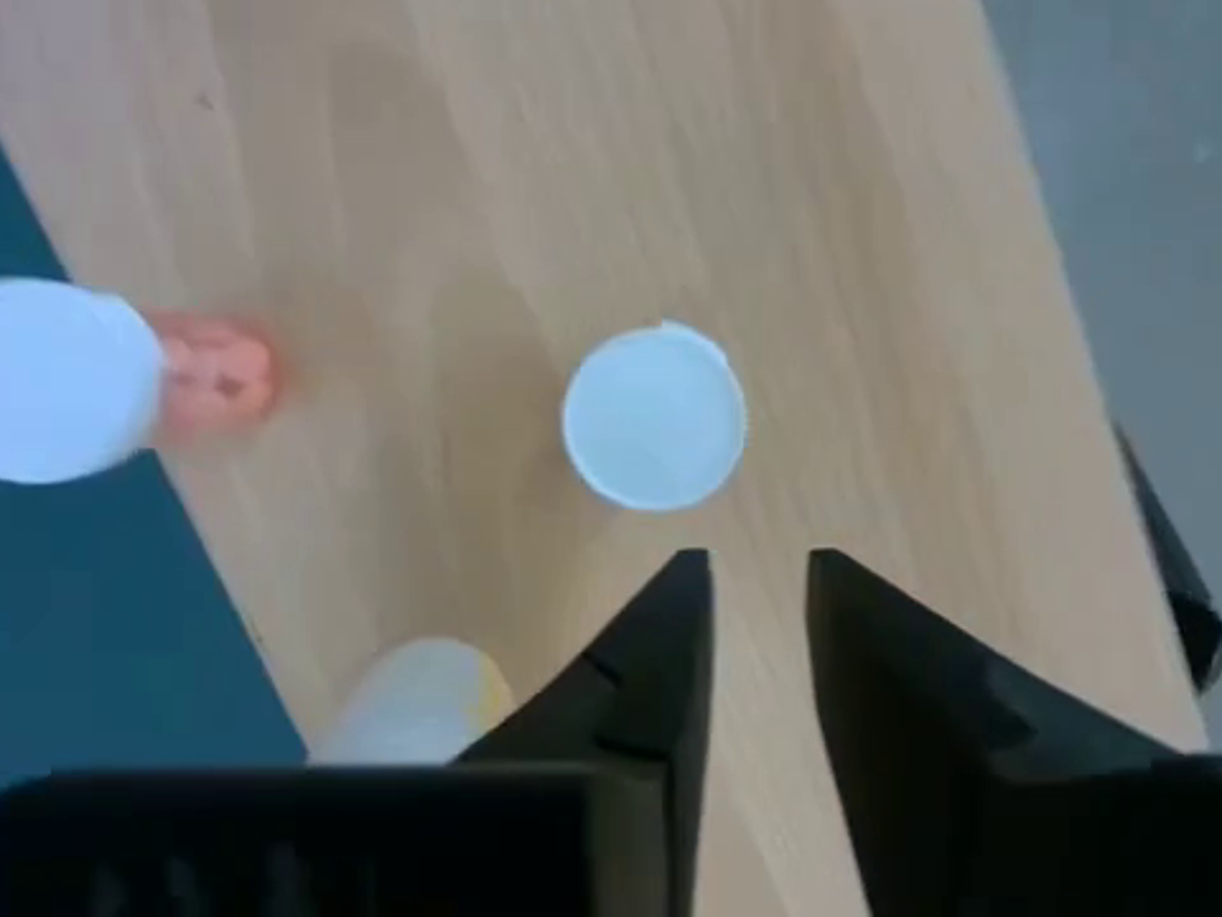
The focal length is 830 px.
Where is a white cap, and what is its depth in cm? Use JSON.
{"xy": [36, 357], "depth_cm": 10.4}
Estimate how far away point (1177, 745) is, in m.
0.20
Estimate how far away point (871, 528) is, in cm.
18.6
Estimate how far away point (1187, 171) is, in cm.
115.4
